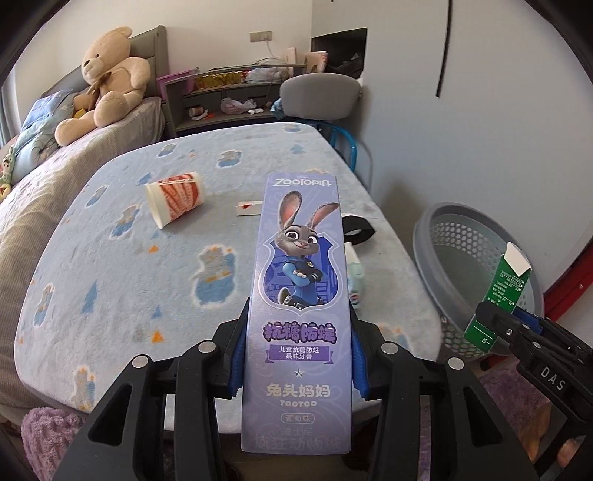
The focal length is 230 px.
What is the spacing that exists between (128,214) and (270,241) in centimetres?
36.2

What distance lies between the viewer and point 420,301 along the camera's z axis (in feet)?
0.748

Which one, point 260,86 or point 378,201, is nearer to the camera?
point 378,201

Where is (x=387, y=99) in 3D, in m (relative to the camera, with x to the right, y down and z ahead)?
(0.337, -0.579, 0.669)

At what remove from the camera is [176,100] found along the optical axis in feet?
3.326

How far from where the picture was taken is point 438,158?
521 mm

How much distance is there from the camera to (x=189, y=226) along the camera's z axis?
0.299 metres

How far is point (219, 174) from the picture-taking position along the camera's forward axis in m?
0.393

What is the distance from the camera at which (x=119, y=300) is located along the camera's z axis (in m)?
0.215

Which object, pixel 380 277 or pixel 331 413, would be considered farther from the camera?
pixel 380 277

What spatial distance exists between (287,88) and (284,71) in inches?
29.26

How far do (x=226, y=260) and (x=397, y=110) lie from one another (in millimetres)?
772

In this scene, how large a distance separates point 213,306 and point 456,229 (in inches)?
16.27

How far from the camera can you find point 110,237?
283mm

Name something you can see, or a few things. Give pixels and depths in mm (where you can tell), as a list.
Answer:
- tall purple toothpaste box (302,281): 101 mm
- bed (52,185)

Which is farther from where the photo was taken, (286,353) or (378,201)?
(378,201)

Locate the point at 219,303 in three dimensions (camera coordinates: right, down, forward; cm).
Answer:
(-8.2, 5.3, 22.4)

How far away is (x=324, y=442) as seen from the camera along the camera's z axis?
0.211 ft
